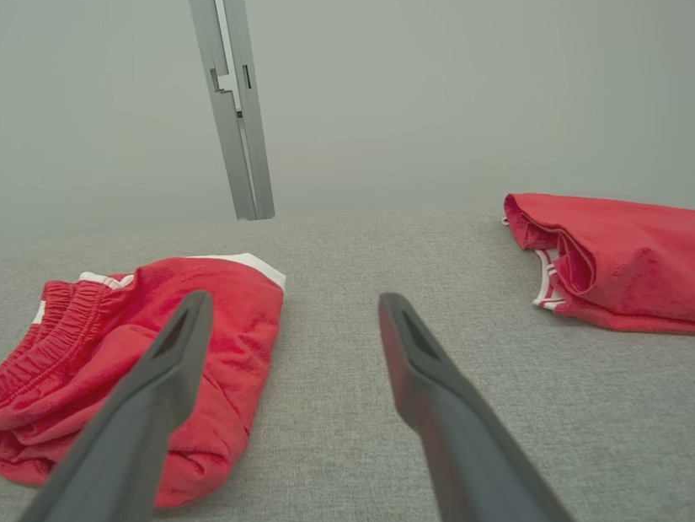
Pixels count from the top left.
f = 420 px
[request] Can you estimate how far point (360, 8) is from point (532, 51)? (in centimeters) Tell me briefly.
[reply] About 26.5 cm.
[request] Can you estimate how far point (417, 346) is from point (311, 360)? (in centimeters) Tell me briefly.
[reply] About 17.6 cm.
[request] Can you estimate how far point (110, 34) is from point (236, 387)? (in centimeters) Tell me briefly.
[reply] About 65.8 cm.
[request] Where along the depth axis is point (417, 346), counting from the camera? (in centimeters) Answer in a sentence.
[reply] That's 9.4 cm.
